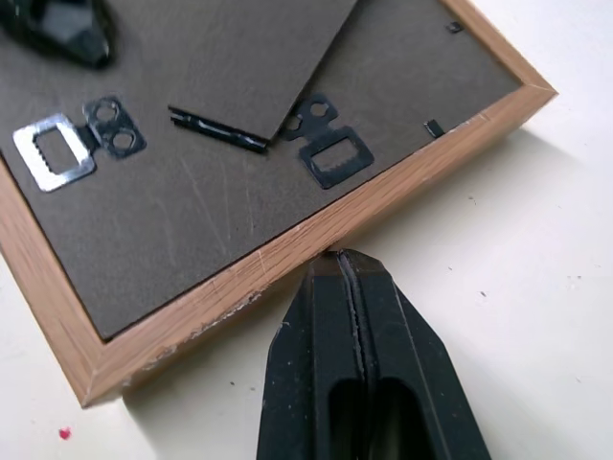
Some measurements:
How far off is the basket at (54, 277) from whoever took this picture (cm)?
Not in the image

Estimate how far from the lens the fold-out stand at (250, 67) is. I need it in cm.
~11.9 cm

